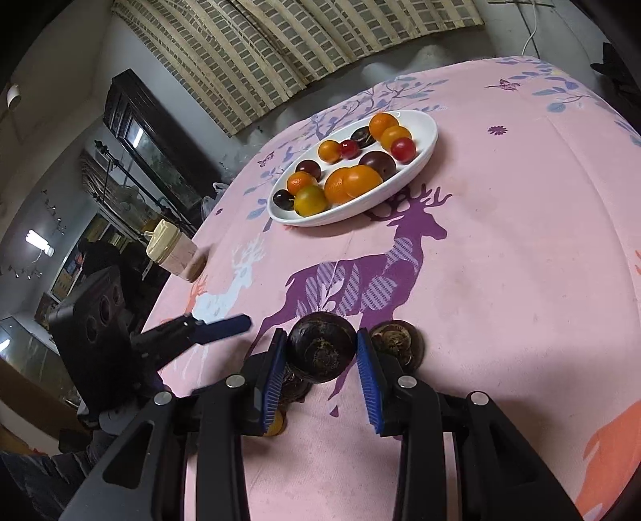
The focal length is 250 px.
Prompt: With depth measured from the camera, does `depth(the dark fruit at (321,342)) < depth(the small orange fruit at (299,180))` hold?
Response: Yes

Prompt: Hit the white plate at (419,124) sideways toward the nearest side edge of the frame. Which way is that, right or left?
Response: Right

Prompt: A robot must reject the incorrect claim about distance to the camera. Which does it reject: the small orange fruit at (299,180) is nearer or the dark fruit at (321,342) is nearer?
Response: The small orange fruit is nearer

